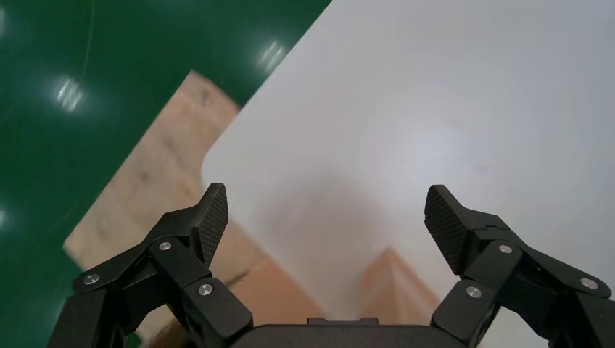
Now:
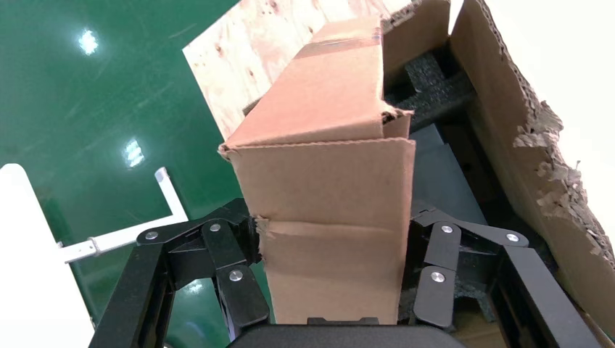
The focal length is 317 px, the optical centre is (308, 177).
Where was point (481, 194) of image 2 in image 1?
out of view
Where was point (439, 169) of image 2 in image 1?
out of view
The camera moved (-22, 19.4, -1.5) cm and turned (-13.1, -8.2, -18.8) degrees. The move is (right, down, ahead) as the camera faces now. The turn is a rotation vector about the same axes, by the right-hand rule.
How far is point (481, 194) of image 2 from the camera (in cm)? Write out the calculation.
Match in image 1: out of view, so can't triangulate
Estimated depth ≈ 51.9 cm
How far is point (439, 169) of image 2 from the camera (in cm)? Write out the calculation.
Match in image 1: out of view, so can't triangulate
Estimated depth ≈ 52.4 cm
